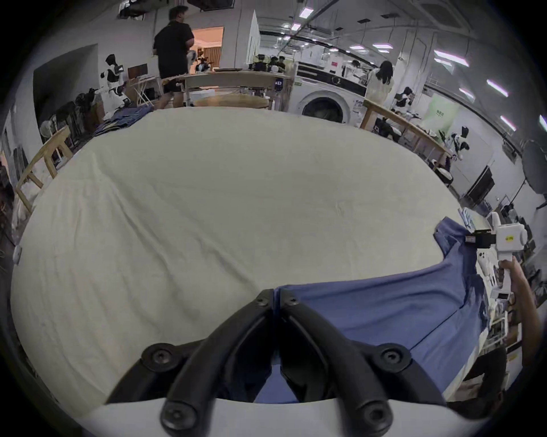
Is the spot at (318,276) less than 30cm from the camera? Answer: Yes
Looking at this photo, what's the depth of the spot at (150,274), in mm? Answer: 154mm
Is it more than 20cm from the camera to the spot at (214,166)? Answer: Yes
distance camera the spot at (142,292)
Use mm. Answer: 138mm
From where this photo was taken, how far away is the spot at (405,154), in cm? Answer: 72.1cm
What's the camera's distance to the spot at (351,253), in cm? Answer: 22.4cm
